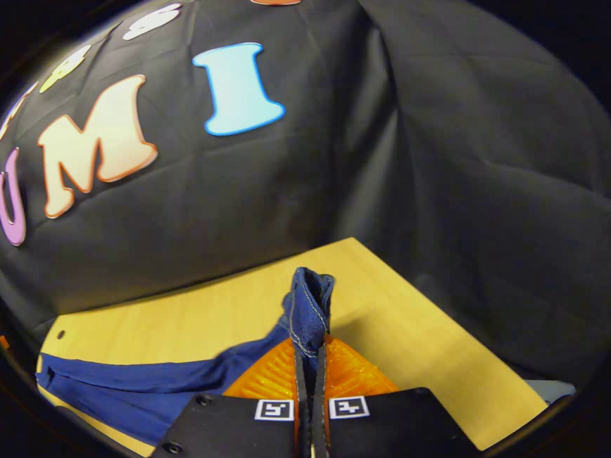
Please determine how far apart the spot at pixel (286, 155) and the spot at pixel (139, 200) are. Use mm. approximately 357 mm
Give the 3D distance separating the table located at (421, 347) and the spot at pixel (417, 155). Use mm. approximately 595 mm
i need the depth for the table located at (421, 347)
Use mm. approximately 245 mm
Depth estimate for the spot at pixel (217, 296), please. Use mm. approximately 454 mm
